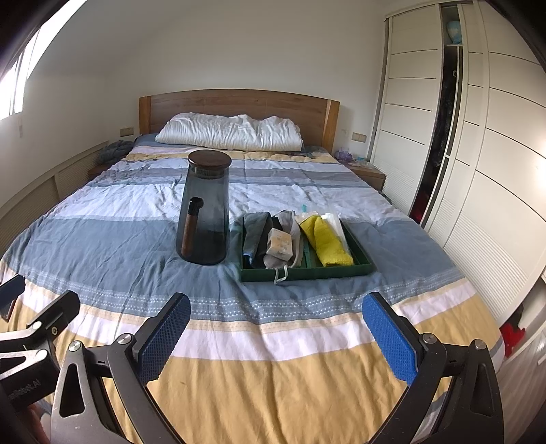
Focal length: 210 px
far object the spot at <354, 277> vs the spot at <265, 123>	The spot at <265, 123>.
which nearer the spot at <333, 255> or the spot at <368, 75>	The spot at <333, 255>.
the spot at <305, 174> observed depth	1158 millimeters.
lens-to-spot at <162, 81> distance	1382 millimeters.
